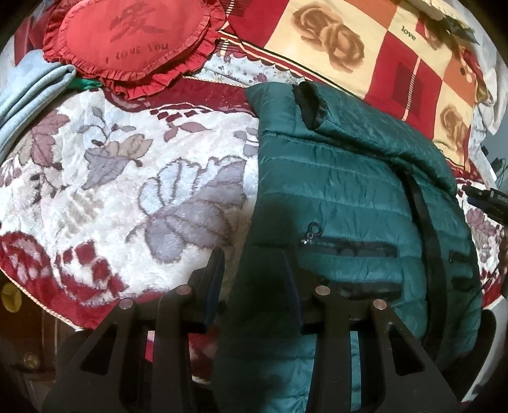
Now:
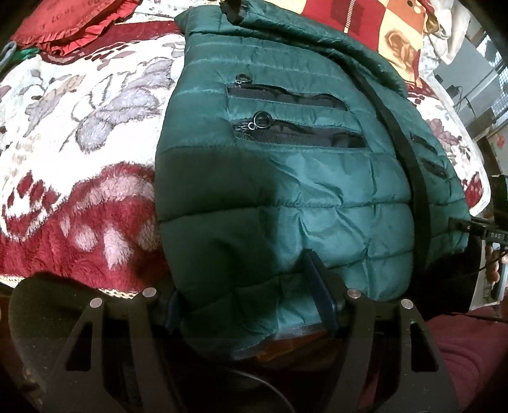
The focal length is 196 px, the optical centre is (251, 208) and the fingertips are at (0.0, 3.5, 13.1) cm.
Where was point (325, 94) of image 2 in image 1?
[382, 242]
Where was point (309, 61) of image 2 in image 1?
[375, 190]
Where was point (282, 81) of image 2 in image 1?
[348, 224]
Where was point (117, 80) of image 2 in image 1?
[187, 175]
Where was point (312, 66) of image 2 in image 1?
[377, 197]
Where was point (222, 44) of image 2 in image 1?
[297, 160]
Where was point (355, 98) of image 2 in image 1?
[407, 236]
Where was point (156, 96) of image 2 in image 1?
[229, 221]
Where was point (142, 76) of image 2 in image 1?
[214, 182]
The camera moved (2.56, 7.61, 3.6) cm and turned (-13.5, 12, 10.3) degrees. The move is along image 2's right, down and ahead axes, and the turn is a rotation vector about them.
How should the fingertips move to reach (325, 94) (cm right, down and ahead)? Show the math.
In image 1: (382, 242)
Lens distortion: too large to triangulate
Estimated depth ≈ 15.2 cm
Right of the camera ≈ 6.9 cm
Down from the camera ≈ -10.7 cm
Offset = (right, down, depth) - fingertips = (6.9, -10.7, 15.2) - (0.0, 3.5, 13.1) = (6.9, -14.2, 2.1) cm
Would the fingertips close on that exact spot? no
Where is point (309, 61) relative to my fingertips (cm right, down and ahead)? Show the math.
In image 1: (375, 190)
Lens distortion: too large to triangulate
Estimated depth ≈ 17.4 cm
Right of the camera ≈ 6.7 cm
Down from the camera ≈ -17.1 cm
Offset = (right, down, depth) - fingertips = (6.7, -17.1, 17.4) - (0.0, 3.5, 13.1) = (6.7, -20.6, 4.3) cm
Would the fingertips close on that exact spot? no
